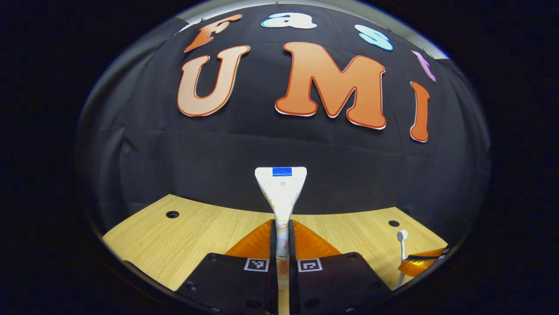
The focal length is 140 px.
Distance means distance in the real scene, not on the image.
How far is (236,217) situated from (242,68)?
61.9cm

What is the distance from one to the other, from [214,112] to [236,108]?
0.268 feet

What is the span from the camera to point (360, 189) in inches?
18.76

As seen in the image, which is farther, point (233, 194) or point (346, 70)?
point (233, 194)

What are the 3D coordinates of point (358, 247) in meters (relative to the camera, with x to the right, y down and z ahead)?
(0.259, 0.323, 0.314)

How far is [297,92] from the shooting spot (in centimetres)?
37.9

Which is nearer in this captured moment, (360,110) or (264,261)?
(264,261)

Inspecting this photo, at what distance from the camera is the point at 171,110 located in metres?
0.419

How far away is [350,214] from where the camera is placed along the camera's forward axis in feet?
1.729

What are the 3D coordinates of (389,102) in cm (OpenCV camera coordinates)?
(42.7, -25.4, 36.5)

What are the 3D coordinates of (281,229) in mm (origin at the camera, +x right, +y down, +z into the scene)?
(2, 73, 115)

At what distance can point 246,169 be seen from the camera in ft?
1.532

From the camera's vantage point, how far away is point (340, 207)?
51.1 centimetres

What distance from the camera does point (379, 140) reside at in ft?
1.347

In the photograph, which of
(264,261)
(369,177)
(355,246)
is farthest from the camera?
(369,177)

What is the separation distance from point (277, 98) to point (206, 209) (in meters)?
0.551

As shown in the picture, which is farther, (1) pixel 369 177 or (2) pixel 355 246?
(1) pixel 369 177

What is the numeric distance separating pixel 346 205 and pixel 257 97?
0.570 metres

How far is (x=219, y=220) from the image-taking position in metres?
0.446

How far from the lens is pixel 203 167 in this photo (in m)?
0.476

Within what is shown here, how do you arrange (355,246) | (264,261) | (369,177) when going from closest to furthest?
(264,261)
(355,246)
(369,177)

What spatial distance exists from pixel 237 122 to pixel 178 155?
30.7cm

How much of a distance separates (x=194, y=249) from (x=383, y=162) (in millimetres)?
733
